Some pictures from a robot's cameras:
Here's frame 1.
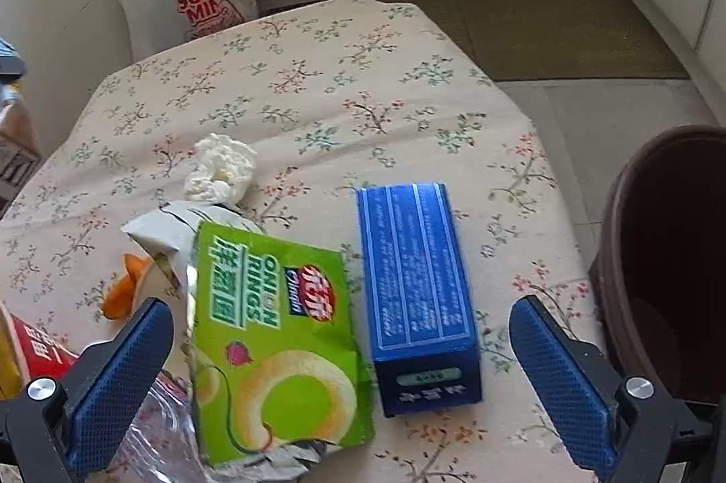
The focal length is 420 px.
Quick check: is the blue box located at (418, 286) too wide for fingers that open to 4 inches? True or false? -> false
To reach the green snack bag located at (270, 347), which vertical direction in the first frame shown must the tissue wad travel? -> down
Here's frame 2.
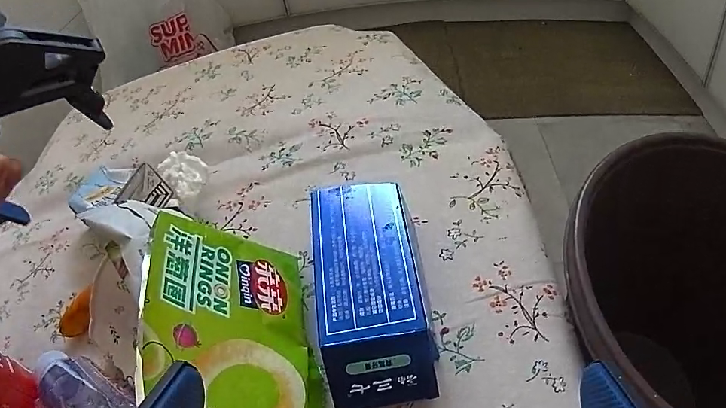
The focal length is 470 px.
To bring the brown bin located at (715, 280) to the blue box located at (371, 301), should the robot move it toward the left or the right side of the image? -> left
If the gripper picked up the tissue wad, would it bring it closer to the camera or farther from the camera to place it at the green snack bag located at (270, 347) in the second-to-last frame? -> closer
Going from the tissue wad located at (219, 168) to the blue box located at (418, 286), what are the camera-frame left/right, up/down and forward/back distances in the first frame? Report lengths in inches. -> right: 5.7, down: 2.7, back: 4.9
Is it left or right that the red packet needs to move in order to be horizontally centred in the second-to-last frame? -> right
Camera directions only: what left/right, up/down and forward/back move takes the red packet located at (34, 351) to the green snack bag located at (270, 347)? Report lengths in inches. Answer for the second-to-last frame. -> right: 6.4, up: 0.9, forward: 0.2
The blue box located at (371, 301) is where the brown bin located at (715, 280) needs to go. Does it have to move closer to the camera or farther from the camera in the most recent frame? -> closer
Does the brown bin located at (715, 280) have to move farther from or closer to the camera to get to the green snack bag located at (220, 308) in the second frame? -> closer
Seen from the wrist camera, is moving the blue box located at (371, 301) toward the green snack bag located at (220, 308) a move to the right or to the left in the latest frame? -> left
